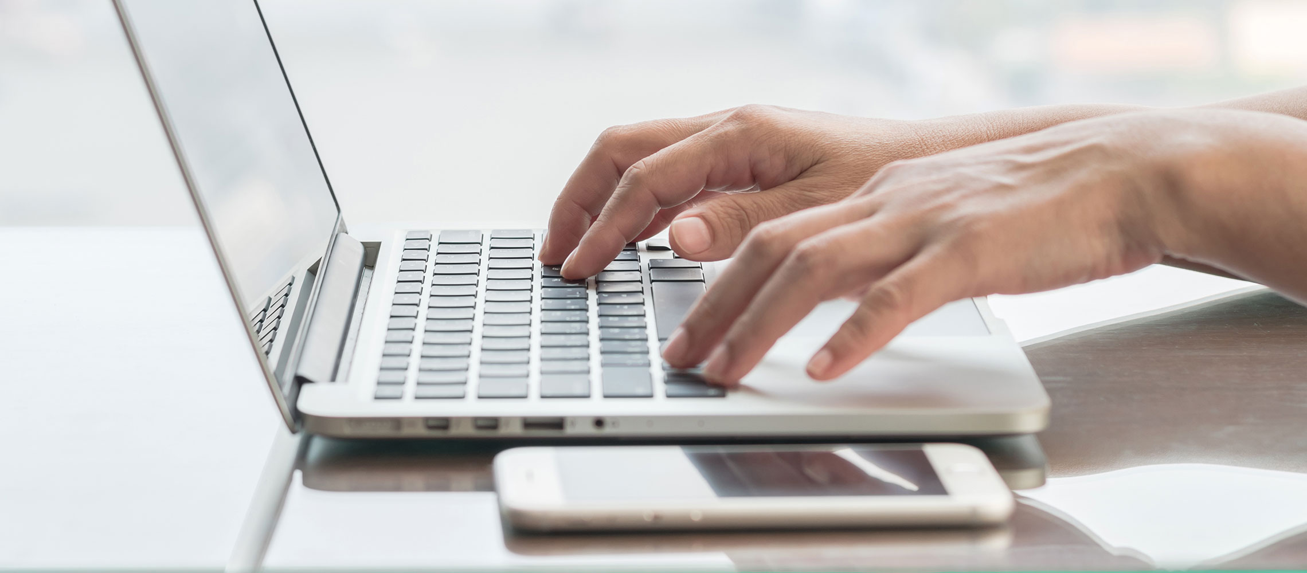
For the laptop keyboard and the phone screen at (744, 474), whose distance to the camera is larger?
The laptop keyboard.

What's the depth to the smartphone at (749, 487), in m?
About 0.428 m.

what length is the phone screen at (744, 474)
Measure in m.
About 0.109 m.

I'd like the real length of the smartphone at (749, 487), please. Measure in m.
About 0.144 m.

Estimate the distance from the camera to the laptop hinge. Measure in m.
About 0.525 m.

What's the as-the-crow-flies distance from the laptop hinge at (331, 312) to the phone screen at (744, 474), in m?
About 0.172 m.

